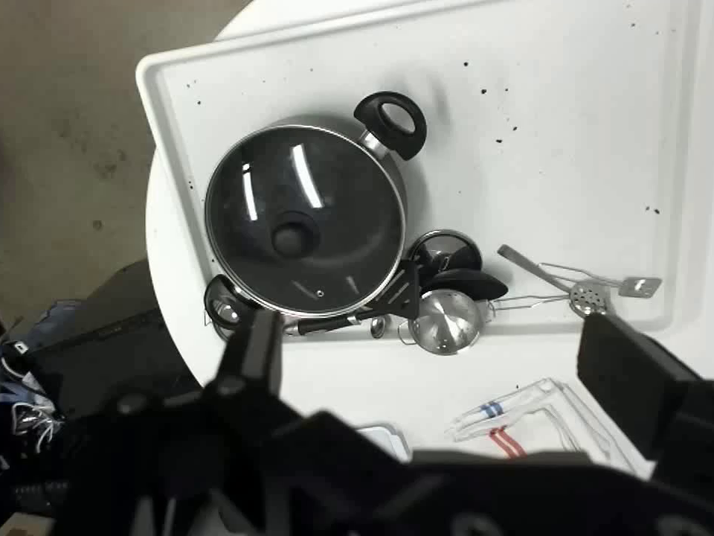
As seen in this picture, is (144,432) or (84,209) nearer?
(144,432)

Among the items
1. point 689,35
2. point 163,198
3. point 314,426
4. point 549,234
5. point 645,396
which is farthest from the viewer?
point 163,198

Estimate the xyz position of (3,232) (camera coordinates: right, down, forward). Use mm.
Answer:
(-1174, -118, 1752)

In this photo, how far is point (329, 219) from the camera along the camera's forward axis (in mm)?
668

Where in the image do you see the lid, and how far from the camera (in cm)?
[338,201], 65.4 cm

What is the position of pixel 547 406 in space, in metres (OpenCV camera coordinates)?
(0.285, 0.209, 0.838)

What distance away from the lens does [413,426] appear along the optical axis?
0.91 metres

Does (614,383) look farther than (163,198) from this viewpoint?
No

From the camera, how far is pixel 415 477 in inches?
3.40

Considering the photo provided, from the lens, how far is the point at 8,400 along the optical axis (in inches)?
63.06

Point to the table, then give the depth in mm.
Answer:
(362, 386), 891 mm

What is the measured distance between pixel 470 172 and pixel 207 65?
362 mm

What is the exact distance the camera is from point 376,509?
0.257 feet

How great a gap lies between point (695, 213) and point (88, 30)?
1456 millimetres

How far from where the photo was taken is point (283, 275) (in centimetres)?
72.7

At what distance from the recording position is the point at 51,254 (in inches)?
69.25

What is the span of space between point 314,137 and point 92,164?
1.25 metres

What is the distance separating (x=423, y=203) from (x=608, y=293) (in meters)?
0.27

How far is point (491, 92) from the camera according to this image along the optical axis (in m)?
0.66
